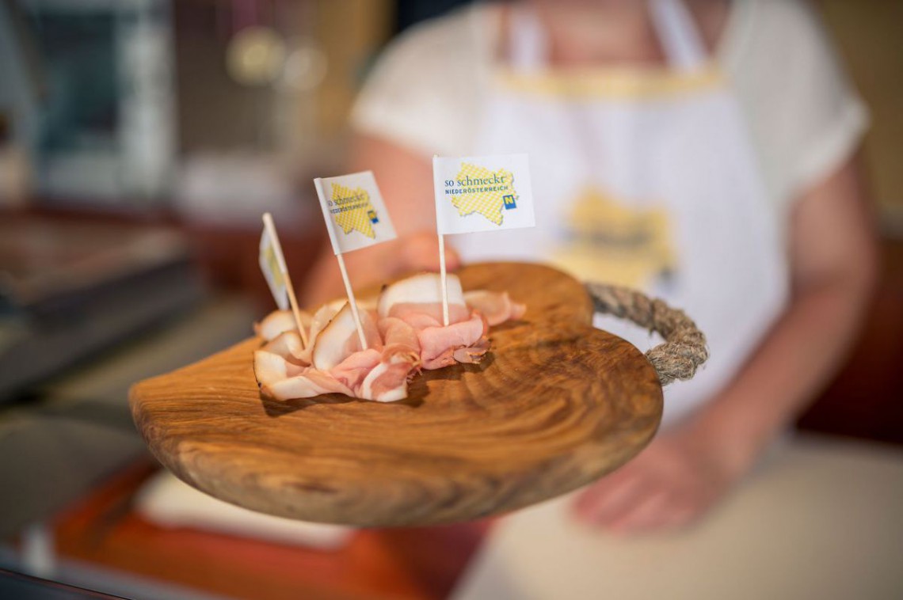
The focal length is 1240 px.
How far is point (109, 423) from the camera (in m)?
0.836
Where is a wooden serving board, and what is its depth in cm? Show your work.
Pixel: (423, 437)
Edge pixels: (159, 458), (661, 389)
Size in the image = sqrt((661 - 159)**2 + (458 - 389)**2) = 507 px
Physical size ~ 21.3 cm
Distance from the camera = focal length * physical size / size in the image = 1240 * 21.3 / 507 = 52.1 cm
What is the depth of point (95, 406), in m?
0.841
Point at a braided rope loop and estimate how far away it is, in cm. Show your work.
Pixel: (661, 322)
Edge pixels: (587, 283), (701, 366)
Size in the image = sqrt((701 - 587)**2 + (366 - 283)**2) = 141 px
Physical size ~ 6.7 cm
Distance from the camera = focal length * physical size / size in the image = 1240 * 6.7 / 141 = 58.9 cm
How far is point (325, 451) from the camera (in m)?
0.506
